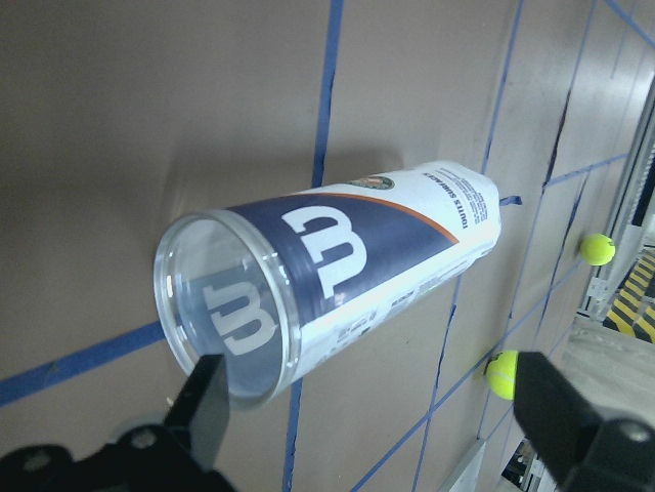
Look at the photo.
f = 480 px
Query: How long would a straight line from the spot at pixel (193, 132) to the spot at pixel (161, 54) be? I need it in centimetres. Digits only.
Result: 3.3
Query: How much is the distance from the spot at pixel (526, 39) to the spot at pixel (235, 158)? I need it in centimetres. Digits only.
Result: 34.9
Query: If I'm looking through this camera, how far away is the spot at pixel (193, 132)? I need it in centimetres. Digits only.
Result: 20.0
